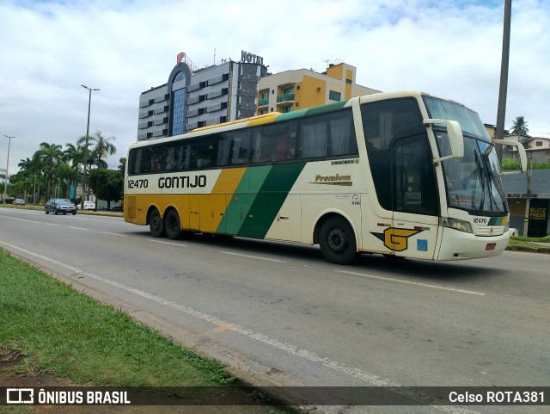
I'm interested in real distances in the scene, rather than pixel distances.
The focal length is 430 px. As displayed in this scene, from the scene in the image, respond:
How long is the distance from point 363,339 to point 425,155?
4.24m

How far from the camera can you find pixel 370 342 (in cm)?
456

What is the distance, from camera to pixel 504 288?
7.10 m

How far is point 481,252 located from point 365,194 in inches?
93.4

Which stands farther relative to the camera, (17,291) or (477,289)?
(477,289)

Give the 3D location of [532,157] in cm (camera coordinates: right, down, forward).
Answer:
(2676, -509, 4447)

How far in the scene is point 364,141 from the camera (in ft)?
28.6

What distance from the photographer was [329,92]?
69000 mm

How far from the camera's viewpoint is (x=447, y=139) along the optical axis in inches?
303

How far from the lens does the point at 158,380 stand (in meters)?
3.33

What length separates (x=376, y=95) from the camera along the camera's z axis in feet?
28.2

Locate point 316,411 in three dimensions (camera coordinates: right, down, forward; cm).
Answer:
(30, 147, 308)

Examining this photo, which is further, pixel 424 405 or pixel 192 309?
pixel 192 309

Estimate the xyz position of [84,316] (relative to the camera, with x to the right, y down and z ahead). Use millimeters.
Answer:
(-2133, 1223, 4793)

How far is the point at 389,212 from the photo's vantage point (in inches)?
324

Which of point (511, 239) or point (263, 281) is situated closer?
point (263, 281)

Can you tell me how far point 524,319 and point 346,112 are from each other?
5.36 metres

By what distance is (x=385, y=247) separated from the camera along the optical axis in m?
8.32

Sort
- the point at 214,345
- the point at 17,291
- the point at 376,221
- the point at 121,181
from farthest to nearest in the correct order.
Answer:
the point at 121,181 > the point at 376,221 > the point at 17,291 > the point at 214,345

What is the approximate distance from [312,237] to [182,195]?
5.75 meters

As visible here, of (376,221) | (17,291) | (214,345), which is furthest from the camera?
(376,221)

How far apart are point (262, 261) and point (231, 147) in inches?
146

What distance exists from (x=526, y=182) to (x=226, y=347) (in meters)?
28.6
